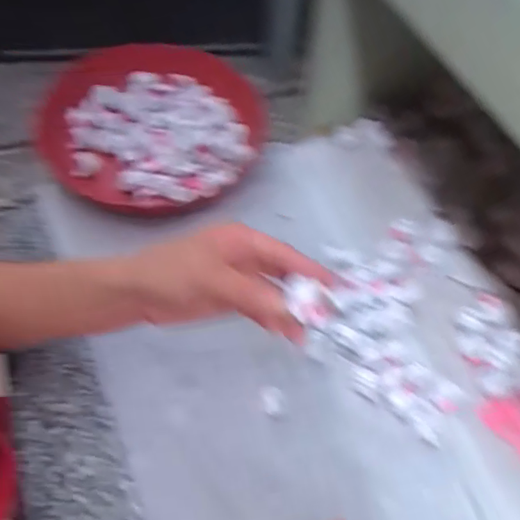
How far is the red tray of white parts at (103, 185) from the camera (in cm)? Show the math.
Endpoints: (34, 128), (268, 128)
Actual size: about 27.3 cm
Size in pixels = 268 - 34 = 234 px
Focal length: about 510 px
Depth = focal length * actual size / size in pixels = 510 * 27.3 / 234 = 59.5 cm
